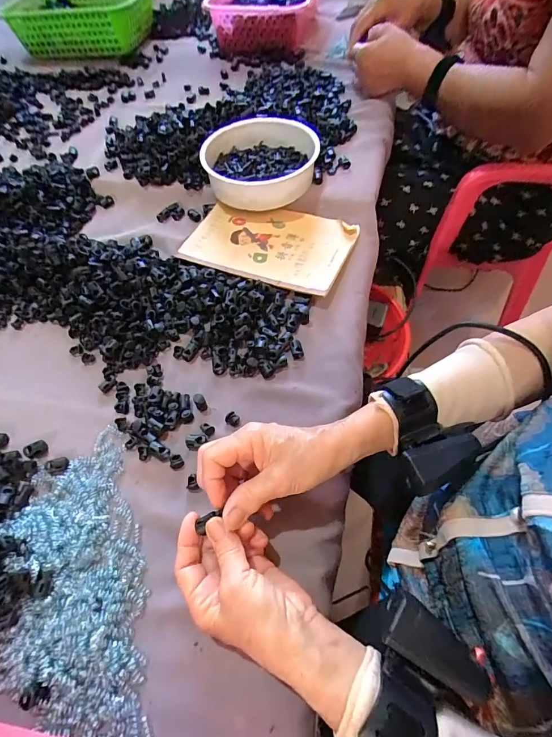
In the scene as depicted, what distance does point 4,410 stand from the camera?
1.275 ft

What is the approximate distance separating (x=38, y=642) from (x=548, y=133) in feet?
2.887

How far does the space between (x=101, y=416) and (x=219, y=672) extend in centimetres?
25.5

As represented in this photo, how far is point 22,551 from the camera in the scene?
0.956 ft

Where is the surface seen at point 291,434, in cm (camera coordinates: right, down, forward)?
(1.2, 5.3, 28.8)

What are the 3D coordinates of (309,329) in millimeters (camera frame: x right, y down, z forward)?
(39, -43, 444)

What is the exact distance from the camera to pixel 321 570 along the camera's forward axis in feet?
0.965

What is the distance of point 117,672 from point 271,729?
0.391 ft

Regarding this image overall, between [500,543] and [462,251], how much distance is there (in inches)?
25.79

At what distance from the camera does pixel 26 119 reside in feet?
2.289

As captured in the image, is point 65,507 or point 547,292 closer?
point 65,507

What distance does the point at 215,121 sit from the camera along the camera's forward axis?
611mm

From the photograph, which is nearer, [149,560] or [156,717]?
[156,717]

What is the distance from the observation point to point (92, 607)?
0.275 m

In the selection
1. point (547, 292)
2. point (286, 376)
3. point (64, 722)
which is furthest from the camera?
point (547, 292)

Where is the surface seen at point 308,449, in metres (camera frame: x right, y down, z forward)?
(0.024, 0.064, 0.282)

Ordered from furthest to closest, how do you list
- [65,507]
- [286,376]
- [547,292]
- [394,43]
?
[547,292], [394,43], [286,376], [65,507]

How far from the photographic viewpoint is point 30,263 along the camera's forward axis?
47.3 centimetres

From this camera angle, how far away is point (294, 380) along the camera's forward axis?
39.9cm

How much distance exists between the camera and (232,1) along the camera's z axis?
89.1 cm

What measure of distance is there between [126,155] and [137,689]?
673mm

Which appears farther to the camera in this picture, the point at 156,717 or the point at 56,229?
the point at 56,229

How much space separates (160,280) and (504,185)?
613 mm
